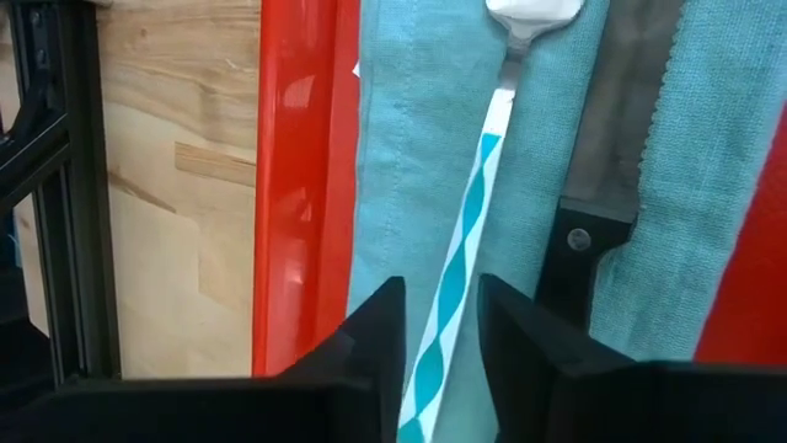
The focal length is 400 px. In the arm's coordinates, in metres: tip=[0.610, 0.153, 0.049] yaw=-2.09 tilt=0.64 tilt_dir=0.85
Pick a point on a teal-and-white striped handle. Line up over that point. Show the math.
Teal-and-white striped handle: pixel (474, 209)
Going straight down, the gripper lands at: (479, 264)
Error right in the picture ~ -0.002 m
Error up in the picture ~ 0.017 m
Picture right, in the arm's axes = (cos(yaw), sin(yaw)) = (cos(-2.09), sin(-2.09)) = (-0.496, -0.868)
Picture up, in the arm's axes = (-sin(yaw), cos(yaw)) = (0.868, -0.496)
Move = error right * picture right + error up * picture up = -0.002 * (-0.496, -0.868) + 0.017 * (0.868, -0.496) = (0.016, -0.007) m
Goal = tip + move = (0.610, 0.153) + (0.016, -0.007) = (0.626, 0.146) m
Length of the move = sqrt(0.016**2 + (-0.007)**2) = 0.017 m
Lined up to begin with (within 0.02 m)? 0.017 < 0.02, so yes
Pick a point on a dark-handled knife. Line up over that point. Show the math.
Dark-handled knife: pixel (614, 148)
Going straight down, the gripper lands at: (479, 264)
Error right in the picture ~ 0.034 m
Error up in the picture ~ 0.038 m
Picture right, in the arm's axes = (cos(yaw), sin(yaw)) = (cos(-2.09), sin(-2.09)) = (-0.496, -0.868)
Picture up, in the arm's axes = (-sin(yaw), cos(yaw)) = (0.868, -0.496)
Move = error right * picture right + error up * picture up = 0.034 * (-0.496, -0.868) + 0.038 * (0.868, -0.496) = (0.016, -0.048) m
Goal = tip + move = (0.610, 0.153) + (0.016, -0.048) = (0.626, 0.105) m
Length of the move = sqrt(0.016**2 + (-0.048)**2) = 0.051 m
Lined up to begin with (within 0.02 m)? 0.051 >= 0.02, so no
